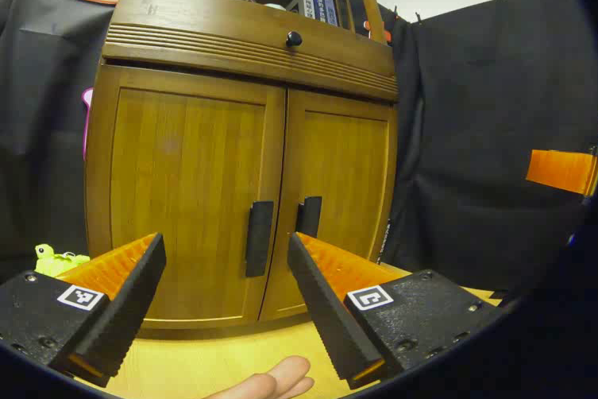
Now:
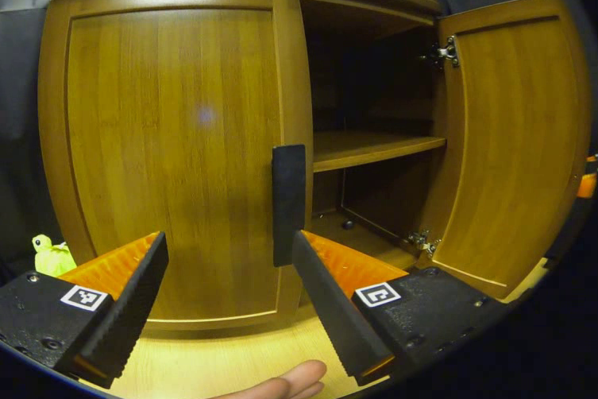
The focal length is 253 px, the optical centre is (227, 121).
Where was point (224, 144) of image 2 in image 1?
[220, 195]
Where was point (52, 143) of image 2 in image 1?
[96, 182]
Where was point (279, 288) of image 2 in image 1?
[245, 297]
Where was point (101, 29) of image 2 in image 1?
[143, 102]
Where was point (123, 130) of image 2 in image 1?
[153, 180]
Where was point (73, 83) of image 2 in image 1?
[118, 140]
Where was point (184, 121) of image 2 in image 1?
[196, 178]
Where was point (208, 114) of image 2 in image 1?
[212, 175]
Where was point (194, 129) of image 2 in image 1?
[202, 184]
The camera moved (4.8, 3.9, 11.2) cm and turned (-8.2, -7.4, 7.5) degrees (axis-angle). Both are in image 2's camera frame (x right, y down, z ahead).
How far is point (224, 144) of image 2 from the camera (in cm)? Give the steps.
Same point in image 1: (220, 195)
Lens distortion: too large to triangulate
Depth: about 22.8 cm
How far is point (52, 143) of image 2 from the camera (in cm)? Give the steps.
Same point in image 1: (96, 182)
Lens distortion: too large to triangulate
Depth: about 19.7 cm
